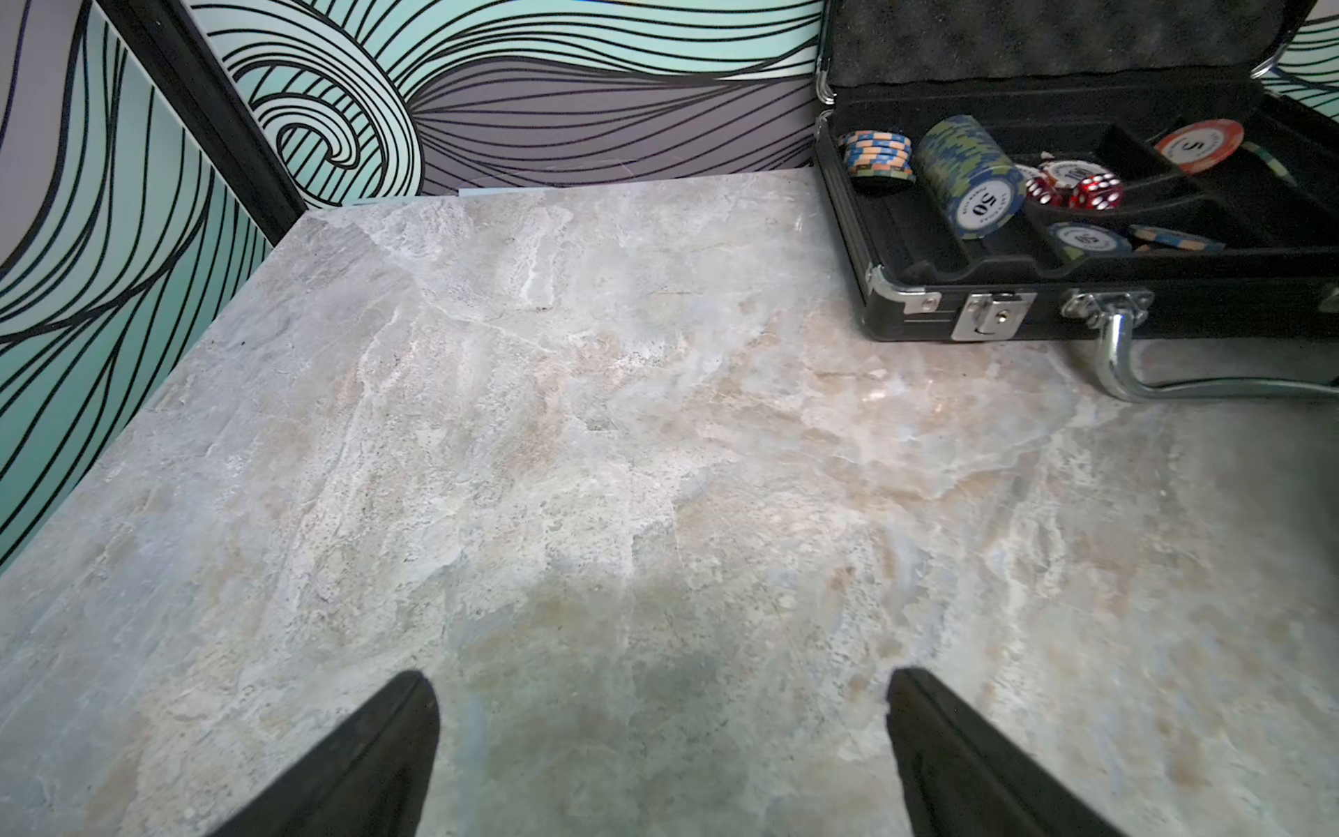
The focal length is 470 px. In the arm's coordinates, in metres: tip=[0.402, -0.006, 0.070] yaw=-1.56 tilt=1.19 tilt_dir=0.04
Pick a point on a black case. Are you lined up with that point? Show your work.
Black case: at (1109, 74)
Where the gripper would land if it went straight down: (679, 747)
Gap right in the image ≈ 0.296 m
Gap up in the image ≈ 0.337 m
Image right, in the arm's axes = (cos(yaw), sin(yaw)) = (cos(-1.56), sin(-1.56)) = (0.011, -1.000)
Image up, in the arm's axes = (-sin(yaw), cos(yaw)) = (1.000, 0.011)
Move = gap right × image right + gap up × image up = 0.296 × (0.011, -1.000) + 0.337 × (1.000, 0.011) = (0.340, -0.292) m
Goal = tip + move = (0.402, -0.006) + (0.340, -0.292) = (0.742, -0.298) m
Length of the move = √(0.340² + (-0.292)²) = 0.448 m
Lined up (within 0.02 m)? 0.448 ≥ 0.02, so no
